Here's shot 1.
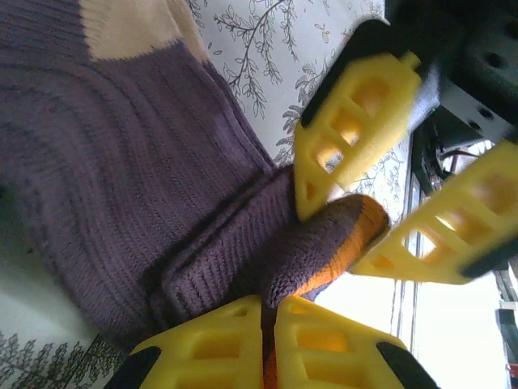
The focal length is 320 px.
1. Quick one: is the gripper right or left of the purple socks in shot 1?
right
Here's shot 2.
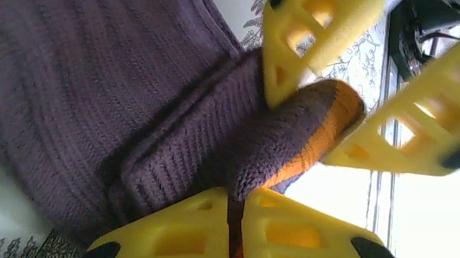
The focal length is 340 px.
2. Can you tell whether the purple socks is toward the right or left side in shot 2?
left
